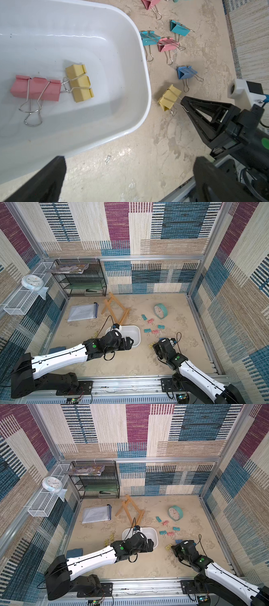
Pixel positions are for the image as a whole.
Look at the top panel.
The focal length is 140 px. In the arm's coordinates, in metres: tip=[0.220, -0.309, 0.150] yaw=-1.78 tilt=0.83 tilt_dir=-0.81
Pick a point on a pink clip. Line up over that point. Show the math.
Pink clip: at (36, 91)
Spot straight below the gripper: (99, 143)
Offset right in the picture ≈ -0.066 m
Offset up in the picture ≈ 0.057 m
Picture right, in the arm's axes = (cos(yaw), sin(yaw)) = (cos(-1.78), sin(-1.78)) = (-0.208, -0.978)
Picture up, in the arm's axes = (-sin(yaw), cos(yaw)) = (0.978, -0.208)
Move = offset right × picture right + offset up × picture up = -0.066 × (-0.208, -0.978) + 0.057 × (0.978, -0.208) = (0.069, 0.053) m
New position = tip + move = (0.220, -0.309) + (0.069, 0.053) = (0.289, -0.256) m
Length of the move = √(0.069² + 0.053²) = 0.087 m
Already lined up (within 0.02 m)? 0.087 ≥ 0.02, so no
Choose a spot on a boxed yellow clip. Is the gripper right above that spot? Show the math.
Boxed yellow clip: at (79, 85)
Spot straight below the gripper: (99, 143)
Offset right in the picture ≈ -0.019 m
Offset up in the picture ≈ 0.069 m
Picture right, in the arm's axes = (cos(yaw), sin(yaw)) = (cos(-1.78), sin(-1.78)) = (-0.208, -0.978)
Picture up, in the arm's axes = (-sin(yaw), cos(yaw)) = (0.978, -0.208)
Move = offset right × picture right + offset up × picture up = -0.019 × (-0.208, -0.978) + 0.069 × (0.978, -0.208) = (0.071, 0.004) m
New position = tip + move = (0.220, -0.309) + (0.071, 0.004) = (0.291, -0.305) m
Length of the move = √(0.071² + 0.004²) = 0.071 m
Lined up (within 0.02 m)? 0.071 ≥ 0.02, so no
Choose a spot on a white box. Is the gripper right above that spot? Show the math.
White box: at (27, 31)
Spot straight below the gripper: (99, 143)
Offset right in the picture ≈ -0.085 m
Offset up in the picture ≈ 0.131 m
Picture right, in the arm's axes = (cos(yaw), sin(yaw)) = (cos(-1.78), sin(-1.78)) = (-0.208, -0.978)
Picture up, in the arm's axes = (-sin(yaw), cos(yaw)) = (0.978, -0.208)
Move = offset right × picture right + offset up × picture up = -0.085 × (-0.208, -0.978) + 0.131 × (0.978, -0.208) = (0.146, 0.056) m
New position = tip + move = (0.220, -0.309) + (0.146, 0.056) = (0.366, -0.253) m
Length of the move = √(0.146² + 0.056²) = 0.156 m
Lined up (within 0.02 m)? 0.156 ≥ 0.02, so no
